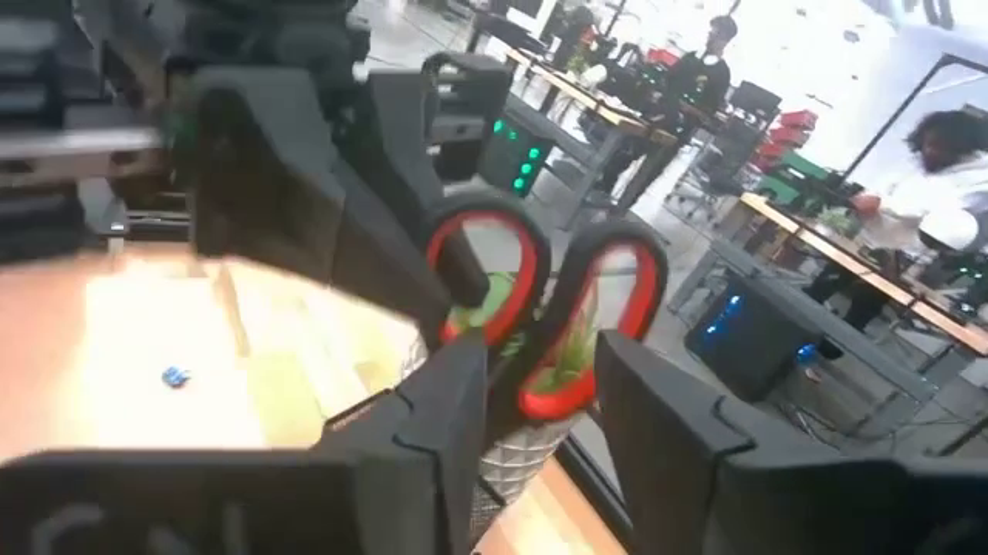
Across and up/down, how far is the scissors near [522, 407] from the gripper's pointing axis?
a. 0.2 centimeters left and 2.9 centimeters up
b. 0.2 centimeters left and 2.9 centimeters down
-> b
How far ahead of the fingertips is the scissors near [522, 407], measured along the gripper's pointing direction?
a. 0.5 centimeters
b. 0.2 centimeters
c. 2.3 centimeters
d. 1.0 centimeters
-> c
